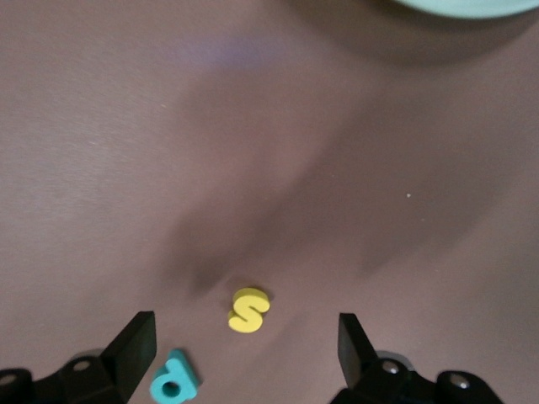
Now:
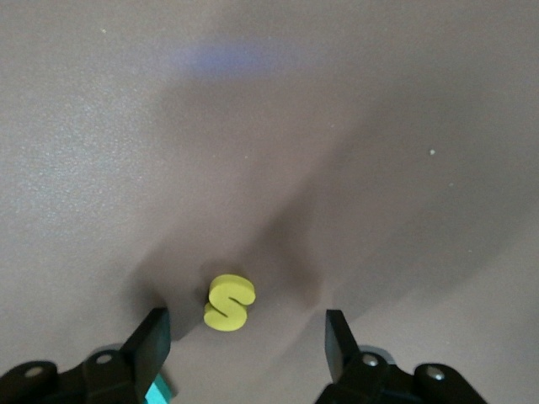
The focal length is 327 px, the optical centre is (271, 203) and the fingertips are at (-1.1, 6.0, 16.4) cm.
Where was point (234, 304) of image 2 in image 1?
[253, 312]
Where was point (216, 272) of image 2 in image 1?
[238, 285]
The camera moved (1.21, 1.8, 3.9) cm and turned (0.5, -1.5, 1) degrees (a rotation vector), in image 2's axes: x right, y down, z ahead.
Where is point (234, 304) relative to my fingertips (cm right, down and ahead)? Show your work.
Same point in image 1: (253, 312)
Lens distortion: small
Corrected for the turn = (253, 312) rotated by (-0.5, 1.5, -1) degrees = (263, 315)
Shift in x = 263 - 234 = 29 px
Pixels from centre = 263 - 271 = -8 px
Depth = (focal length × move right - pixels from centre × move ahead) / shift = (327 × 1.21 - (-8) × 3.9) / 29 = (395.67 - (-31.2)) / 29 = 426.87 / 29 = 14.7 cm
Right of the camera = (x - centre x) × depth / focal length = (234 - 271) × 14.7 / 327 = -1.7 cm
Down from the camera = (y - centre y) × depth / focal length = (304 - 203) × 14.7 / 327 = 4.5 cm
Offset = (right, down, depth) - fingertips = (-1.7, 4.5, 14.7) - (-1.1, 6.0, 16.4) = (-0.6, -1.5, -1.7) cm
Would closing now pinch that exact spot? maybe
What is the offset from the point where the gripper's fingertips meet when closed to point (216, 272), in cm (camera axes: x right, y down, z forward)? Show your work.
Same point in image 1: (238, 285)
Lens distortion: small
Corrected for the turn = (238, 285) rotated by (-0.5, 1.5, -1) degrees = (248, 288)
Shift in x = 248 - 216 = 32 px
Pixels from centre = 248 - 271 = -23 px
Depth = (focal length × move right - pixels from centre × move ahead) / shift = (327 × 1.21 - (-23) × 3.9) / 32 = (395.67 - (-89.7)) / 32 = 485.37 / 32 = 15.2 cm
Right of the camera = (x - centre x) × depth / focal length = (216 - 271) × 15.2 / 327 = -2.6 cm
Down from the camera = (y - centre y) × depth / focal length = (272 - 203) × 15.2 / 327 = 3.2 cm
Offset = (right, down, depth) - fingertips = (-2.6, 3.2, 15.2) - (-1.1, 6.0, 16.4) = (-1.5, -2.8, -1.2) cm
Would closing now pinch that exact spot? no
